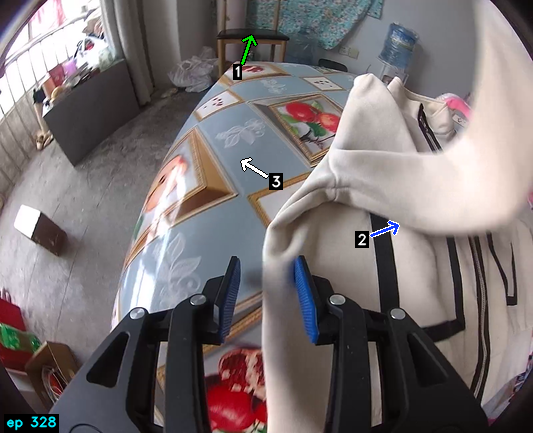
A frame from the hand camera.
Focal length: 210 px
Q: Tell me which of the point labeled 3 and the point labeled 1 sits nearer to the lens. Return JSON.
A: {"result": "point labeled 3"}
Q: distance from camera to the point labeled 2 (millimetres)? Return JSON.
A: {"result_mm": 147}
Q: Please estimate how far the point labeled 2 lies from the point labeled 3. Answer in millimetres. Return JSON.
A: {"result_mm": 152}
